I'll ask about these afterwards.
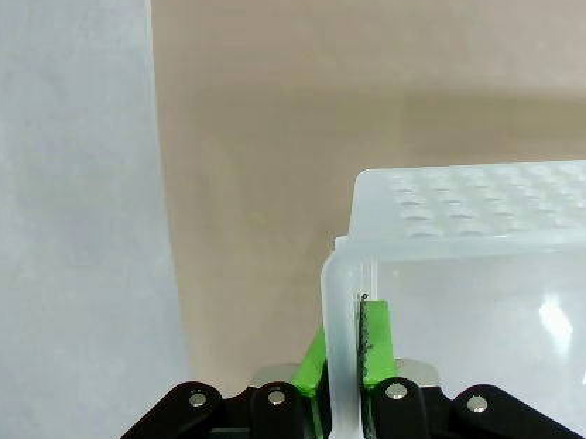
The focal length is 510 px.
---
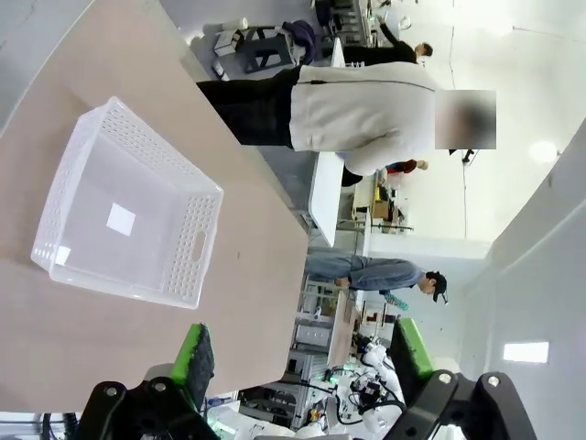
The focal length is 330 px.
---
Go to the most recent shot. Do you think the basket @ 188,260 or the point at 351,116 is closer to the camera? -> Comparing how far the basket @ 188,260 and the point at 351,116 are from the camera, the nearer is the basket @ 188,260.
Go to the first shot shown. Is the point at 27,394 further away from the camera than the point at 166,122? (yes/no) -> Yes.
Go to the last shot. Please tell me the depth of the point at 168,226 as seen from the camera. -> The point at 168,226 appears at a camera distance of 54.3 cm.
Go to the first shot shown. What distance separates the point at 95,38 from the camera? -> The point at 95,38 lies at roughly 109.9 cm from the camera.
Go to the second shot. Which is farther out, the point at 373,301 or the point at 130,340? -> Of the two, the point at 373,301 and the point at 130,340, the farther is the point at 373,301.
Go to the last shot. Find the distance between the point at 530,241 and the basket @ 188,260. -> Straight-line distance, the point at 530,241 to the basket @ 188,260: 342.2 cm.
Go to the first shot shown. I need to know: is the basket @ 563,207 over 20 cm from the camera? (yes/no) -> No.
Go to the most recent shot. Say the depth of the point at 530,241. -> The camera sees the point at 530,241 at a depth of 276.2 cm.
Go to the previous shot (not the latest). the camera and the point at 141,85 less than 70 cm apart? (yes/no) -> No.
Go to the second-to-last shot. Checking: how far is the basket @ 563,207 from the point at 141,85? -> The direct distance between the basket @ 563,207 and the point at 141,85 works out to 113.8 cm.
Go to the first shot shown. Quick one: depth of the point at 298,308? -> Seen from the camera, the point at 298,308 lies at a depth of 23.3 cm.
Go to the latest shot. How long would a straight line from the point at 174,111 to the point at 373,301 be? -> Taking depth into account, the point at 174,111 and the point at 373,301 are 330.1 cm apart.
